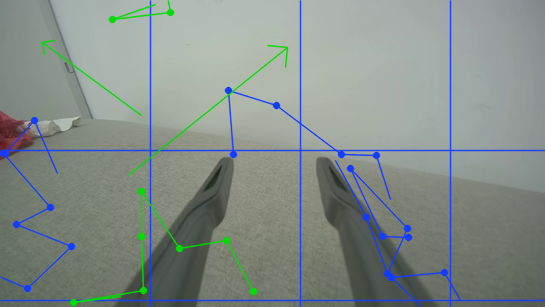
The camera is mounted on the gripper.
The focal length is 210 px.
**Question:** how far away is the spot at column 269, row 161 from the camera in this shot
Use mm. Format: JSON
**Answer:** {"estimate_mm": 298}

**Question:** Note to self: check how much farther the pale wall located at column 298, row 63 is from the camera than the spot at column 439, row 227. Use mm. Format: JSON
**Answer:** {"estimate_mm": 271}

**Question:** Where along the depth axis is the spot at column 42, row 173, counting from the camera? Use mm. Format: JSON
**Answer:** {"estimate_mm": 258}

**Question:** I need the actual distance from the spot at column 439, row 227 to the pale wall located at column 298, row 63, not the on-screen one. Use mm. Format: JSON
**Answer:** {"estimate_mm": 390}

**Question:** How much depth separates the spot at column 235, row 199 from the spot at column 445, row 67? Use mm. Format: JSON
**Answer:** {"estimate_mm": 149}

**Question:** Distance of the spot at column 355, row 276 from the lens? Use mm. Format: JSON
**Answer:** {"estimate_mm": 63}

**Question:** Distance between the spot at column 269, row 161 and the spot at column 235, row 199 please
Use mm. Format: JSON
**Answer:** {"estimate_mm": 95}

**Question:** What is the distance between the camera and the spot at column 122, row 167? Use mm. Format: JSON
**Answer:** {"estimate_mm": 271}

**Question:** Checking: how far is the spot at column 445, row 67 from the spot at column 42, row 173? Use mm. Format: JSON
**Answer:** {"estimate_mm": 659}

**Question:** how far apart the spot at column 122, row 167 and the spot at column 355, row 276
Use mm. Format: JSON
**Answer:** {"estimate_mm": 306}

